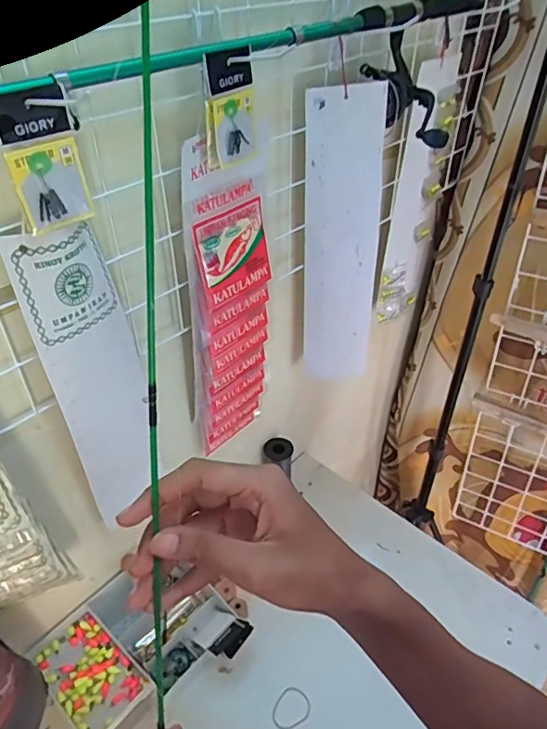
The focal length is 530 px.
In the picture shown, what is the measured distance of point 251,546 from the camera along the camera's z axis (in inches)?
11.48

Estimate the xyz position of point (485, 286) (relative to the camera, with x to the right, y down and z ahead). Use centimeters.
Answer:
(33.1, -12.2, 82.0)

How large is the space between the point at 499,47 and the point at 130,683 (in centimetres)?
101.2

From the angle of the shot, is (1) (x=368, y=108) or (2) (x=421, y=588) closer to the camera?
(1) (x=368, y=108)

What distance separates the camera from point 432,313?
3.409 feet

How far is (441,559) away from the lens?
81.9 centimetres

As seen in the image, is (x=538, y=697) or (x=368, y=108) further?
(x=368, y=108)

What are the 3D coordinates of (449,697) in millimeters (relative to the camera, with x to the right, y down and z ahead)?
(110, 208, 328)

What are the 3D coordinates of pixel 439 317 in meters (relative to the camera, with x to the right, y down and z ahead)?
(0.327, -0.092, 1.032)

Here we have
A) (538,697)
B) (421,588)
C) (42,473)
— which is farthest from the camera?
(421,588)

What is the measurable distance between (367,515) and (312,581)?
632 mm

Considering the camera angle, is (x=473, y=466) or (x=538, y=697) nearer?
(x=538, y=697)

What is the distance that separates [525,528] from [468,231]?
621 mm

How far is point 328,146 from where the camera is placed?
0.604 metres

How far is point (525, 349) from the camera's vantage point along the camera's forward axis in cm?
94.0

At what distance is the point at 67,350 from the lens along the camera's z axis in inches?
18.35

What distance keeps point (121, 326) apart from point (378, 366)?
26.69 inches

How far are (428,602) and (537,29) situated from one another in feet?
2.784

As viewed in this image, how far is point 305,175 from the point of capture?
2.039 feet

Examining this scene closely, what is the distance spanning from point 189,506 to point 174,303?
312 millimetres

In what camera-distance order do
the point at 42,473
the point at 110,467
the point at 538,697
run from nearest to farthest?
the point at 538,697 → the point at 42,473 → the point at 110,467

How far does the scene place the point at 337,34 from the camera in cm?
53.5

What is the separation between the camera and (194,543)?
28.9 centimetres
